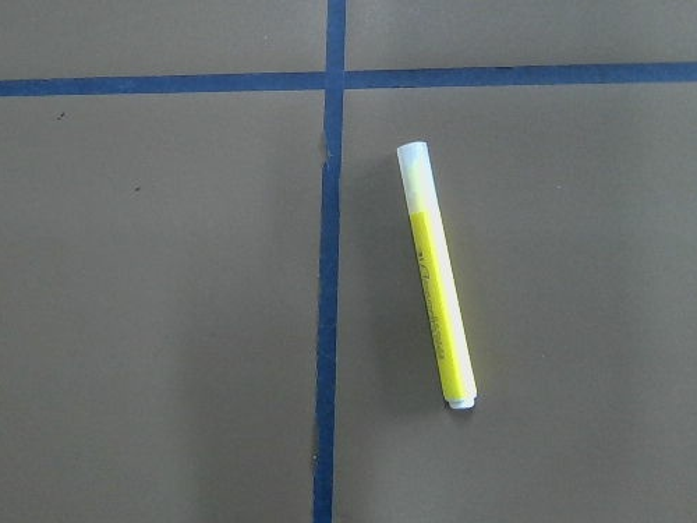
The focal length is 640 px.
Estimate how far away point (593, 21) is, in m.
0.33
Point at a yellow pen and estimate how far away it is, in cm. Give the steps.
Position in the image: (437, 275)
Edge pixels: (409, 144), (463, 408)
Span in the image = √((463 - 409)² + (408 - 144)²) = 269 px
True span ≈ 13.2 cm
Distance = focal length · true span / span in the image = 640 · 13.2 / 269 = 31.4 cm
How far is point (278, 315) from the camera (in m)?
0.34
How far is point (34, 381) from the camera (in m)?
0.36
